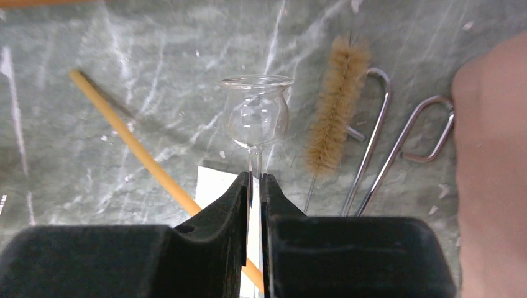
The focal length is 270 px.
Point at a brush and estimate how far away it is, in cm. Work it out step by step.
Pixel: (348, 63)
Edges: (314, 122), (349, 131)
Size in pixels = sqrt((349 - 314)^2 + (131 - 122)^2) = 36 px
True size ≈ 2.6 cm
Depth = focal length * true size / size in pixels = 270 * 2.6 / 36 = 19.5 cm
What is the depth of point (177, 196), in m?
0.21
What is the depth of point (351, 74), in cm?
18.9
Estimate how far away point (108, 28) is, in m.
0.20
